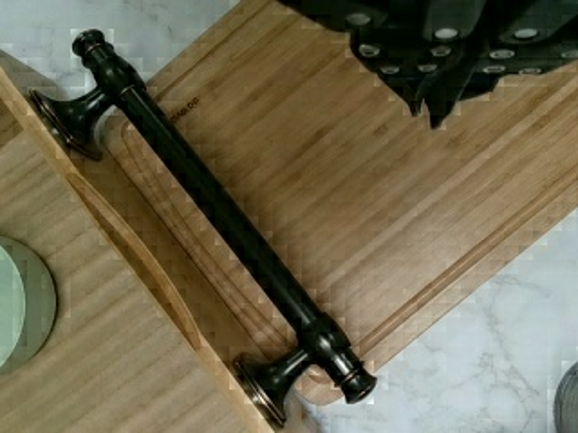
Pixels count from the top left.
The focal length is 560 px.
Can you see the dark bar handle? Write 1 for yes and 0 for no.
1

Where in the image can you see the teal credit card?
I can't tell, because I don't see any teal credit card.

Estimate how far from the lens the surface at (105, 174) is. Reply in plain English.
41.4 cm from the camera.

